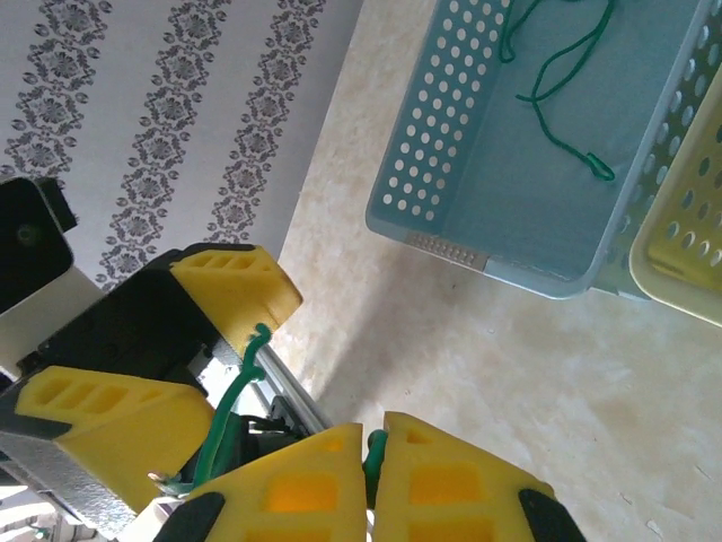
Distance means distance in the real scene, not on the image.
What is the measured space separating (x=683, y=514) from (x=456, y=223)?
254 mm

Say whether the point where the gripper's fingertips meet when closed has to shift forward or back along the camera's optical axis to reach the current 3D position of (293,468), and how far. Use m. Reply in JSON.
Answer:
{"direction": "back", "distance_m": 0.022}

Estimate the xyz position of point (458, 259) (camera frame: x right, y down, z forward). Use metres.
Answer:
(0.060, -0.010, 0.272)

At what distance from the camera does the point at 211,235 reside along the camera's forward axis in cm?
71.1

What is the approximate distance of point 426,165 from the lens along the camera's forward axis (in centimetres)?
38.2

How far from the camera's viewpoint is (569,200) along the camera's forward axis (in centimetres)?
30.9

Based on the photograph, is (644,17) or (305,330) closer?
(644,17)

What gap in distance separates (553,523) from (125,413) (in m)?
0.113

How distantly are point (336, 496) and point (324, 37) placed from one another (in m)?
0.770

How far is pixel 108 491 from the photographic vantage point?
12.5cm

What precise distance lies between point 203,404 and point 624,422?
0.781ft

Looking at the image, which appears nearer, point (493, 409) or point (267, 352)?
point (493, 409)

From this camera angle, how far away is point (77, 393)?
0.137 m

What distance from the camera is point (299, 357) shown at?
0.585 m

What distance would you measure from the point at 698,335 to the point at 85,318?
29.8 cm

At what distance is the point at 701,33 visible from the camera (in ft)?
0.615

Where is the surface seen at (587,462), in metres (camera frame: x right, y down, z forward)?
(0.136, 0.112, 0.265)

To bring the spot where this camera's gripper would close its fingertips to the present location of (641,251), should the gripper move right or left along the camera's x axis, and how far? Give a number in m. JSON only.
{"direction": "right", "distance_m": 0.118}

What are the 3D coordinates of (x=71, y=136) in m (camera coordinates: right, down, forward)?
(-0.385, -0.186, 0.584)

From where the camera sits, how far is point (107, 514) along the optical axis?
0.448 feet

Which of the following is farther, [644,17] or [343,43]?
[343,43]

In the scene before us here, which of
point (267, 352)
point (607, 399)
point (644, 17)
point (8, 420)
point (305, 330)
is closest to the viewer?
point (8, 420)

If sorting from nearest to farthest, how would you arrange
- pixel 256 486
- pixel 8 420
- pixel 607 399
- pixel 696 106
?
pixel 256 486 → pixel 8 420 → pixel 696 106 → pixel 607 399

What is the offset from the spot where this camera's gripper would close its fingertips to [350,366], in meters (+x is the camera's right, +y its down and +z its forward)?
(-0.013, 0.064, 0.393)

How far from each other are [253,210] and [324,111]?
8.09 inches

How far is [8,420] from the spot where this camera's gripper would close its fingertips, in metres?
0.112

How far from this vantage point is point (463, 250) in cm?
27.1
